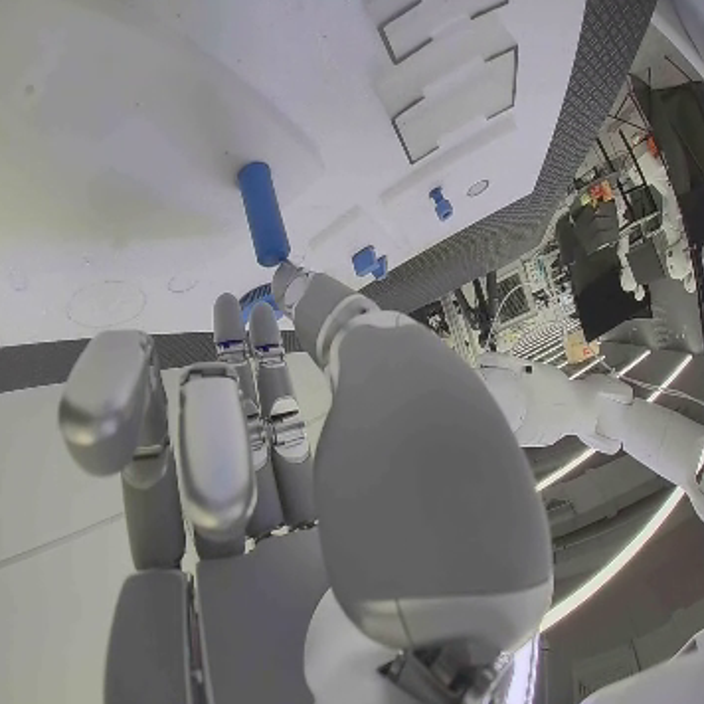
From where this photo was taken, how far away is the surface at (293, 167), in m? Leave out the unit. 0.125
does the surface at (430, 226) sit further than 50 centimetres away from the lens No
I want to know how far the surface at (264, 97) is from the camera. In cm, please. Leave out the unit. 9.1
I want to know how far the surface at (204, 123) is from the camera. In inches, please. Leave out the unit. 3.3
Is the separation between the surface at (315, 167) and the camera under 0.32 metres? Yes
